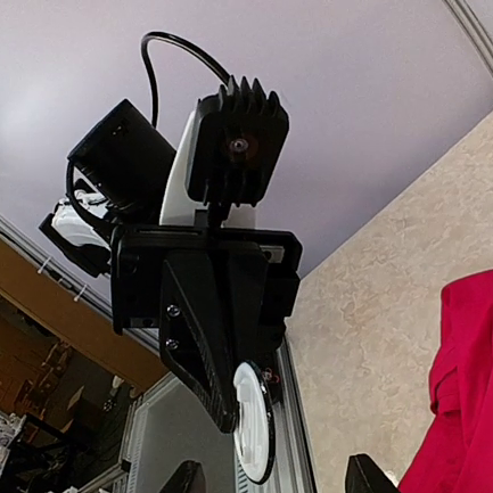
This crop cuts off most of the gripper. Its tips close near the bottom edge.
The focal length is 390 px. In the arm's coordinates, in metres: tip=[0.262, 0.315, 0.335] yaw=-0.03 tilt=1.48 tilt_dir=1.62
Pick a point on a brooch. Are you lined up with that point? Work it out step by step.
Brooch: pixel (255, 422)
Going straight down, the gripper lands: below the image
Error right in the image: about -0.011 m
Error up in the image: about 0.027 m
Image right, in the arm's axes = (cos(yaw), sin(yaw)) = (cos(-0.03), sin(-0.03)) = (1.000, -0.030)
Image up, in the arm's axes = (-sin(yaw), cos(yaw)) = (0.030, 1.000)
Move = error right * image right + error up * image up = -0.011 * (1.000, -0.030) + 0.027 * (0.030, 1.000) = (-0.010, 0.027) m
New position = tip + move = (0.262, 0.315) + (-0.010, 0.027) = (0.252, 0.342) m
Length of the move = sqrt((-0.010)^2 + 0.027^2) = 0.029 m
Lined up (within 0.02 m)? 0.029 >= 0.02, so no
